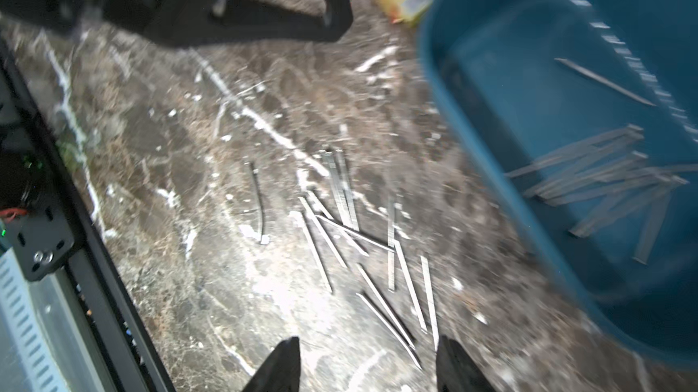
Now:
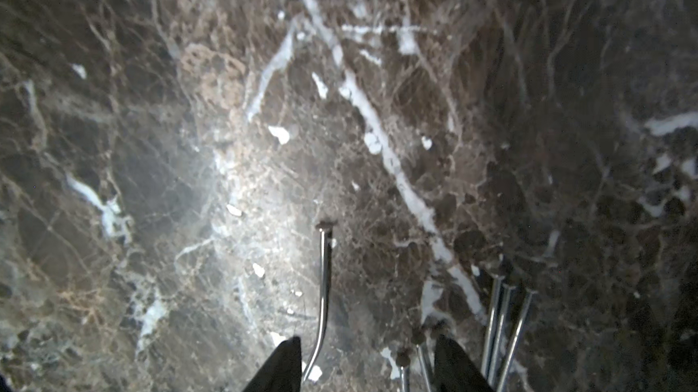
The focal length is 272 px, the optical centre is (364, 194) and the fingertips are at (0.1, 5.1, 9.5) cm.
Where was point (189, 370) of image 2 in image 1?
[209, 262]
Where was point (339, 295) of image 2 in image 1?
[264, 194]
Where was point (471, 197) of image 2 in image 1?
[303, 127]
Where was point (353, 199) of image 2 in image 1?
[258, 149]
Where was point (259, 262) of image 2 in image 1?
[229, 193]
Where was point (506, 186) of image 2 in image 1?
[314, 117]
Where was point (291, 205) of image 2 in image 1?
[236, 162]
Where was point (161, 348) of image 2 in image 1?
[196, 254]
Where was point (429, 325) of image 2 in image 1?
[307, 191]
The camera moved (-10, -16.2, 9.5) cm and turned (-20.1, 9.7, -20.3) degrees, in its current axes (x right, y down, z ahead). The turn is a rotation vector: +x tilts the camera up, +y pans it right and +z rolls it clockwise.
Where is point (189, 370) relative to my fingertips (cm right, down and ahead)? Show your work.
In image 1: (209, 262)
Lens distortion: small
With the camera's turn undone = (209, 262) rotated by (20.1, -9.7, 20.3) degrees = (140, 94)
Shift in y = 94 - 370 = -276 px
Pixels from centre = 94 - 194 = -100 px
Depth = (focal length * move down - pixels from centre * move ahead) / shift = (272 * (-16.2) - (-100) * 9.5) / (-276) = (-4406.4 - (-950)) / (-276) = -3456.4 / (-276) = 12.5 cm
Right of the camera: about -8.1 cm
Down from the camera: about 7.6 cm
From the fingertips = (right, down, depth) - fingertips = (-8.1, 7.6, 12.5) - (0.1, 5.1, 9.5) = (-8.2, 2.5, 3.0) cm
Would the fingertips close on that exact spot? no
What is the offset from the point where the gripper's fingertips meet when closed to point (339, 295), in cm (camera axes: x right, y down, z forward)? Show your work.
In image 1: (264, 194)
Lens distortion: small
With the camera's turn undone = (264, 194) rotated by (20.1, -9.7, 20.3) degrees = (222, 40)
Shift in y = 40 - 295 = -255 px
Pixels from centre = 40 - 194 = -154 px
Depth = (focal length * move down - pixels from centre * move ahead) / shift = (272 * (-16.2) - (-154) * 9.5) / (-255) = (-4406.4 - (-1463)) / (-255) = -2943.4 / (-255) = 11.5 cm
Right of the camera: about -1.1 cm
Down from the camera: about 4.0 cm
From the fingertips = (right, down, depth) - fingertips = (-1.1, 4.0, 11.5) - (0.1, 5.1, 9.5) = (-1.2, -1.1, 2.0) cm
Would the fingertips close on that exact spot? no
